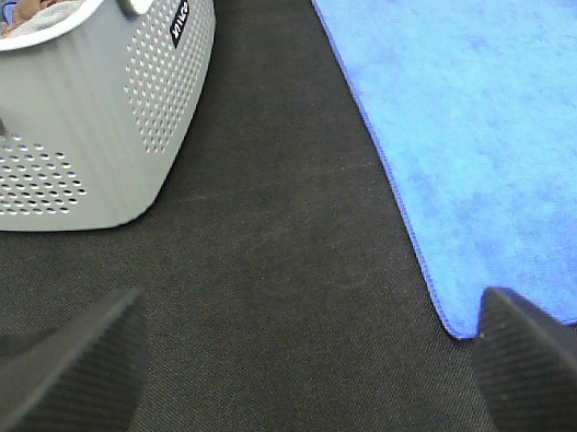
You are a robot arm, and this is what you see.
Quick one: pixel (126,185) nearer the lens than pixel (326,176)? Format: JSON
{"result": true}
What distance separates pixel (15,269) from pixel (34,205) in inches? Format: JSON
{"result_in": 2.5}
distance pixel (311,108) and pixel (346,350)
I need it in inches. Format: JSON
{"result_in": 9.9}
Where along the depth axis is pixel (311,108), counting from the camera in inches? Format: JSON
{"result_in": 20.9}
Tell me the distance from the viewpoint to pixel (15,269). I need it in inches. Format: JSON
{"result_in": 17.0}
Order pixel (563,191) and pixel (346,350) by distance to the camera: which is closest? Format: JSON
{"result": "pixel (346,350)"}
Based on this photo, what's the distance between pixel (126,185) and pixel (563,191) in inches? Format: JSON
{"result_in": 14.0}
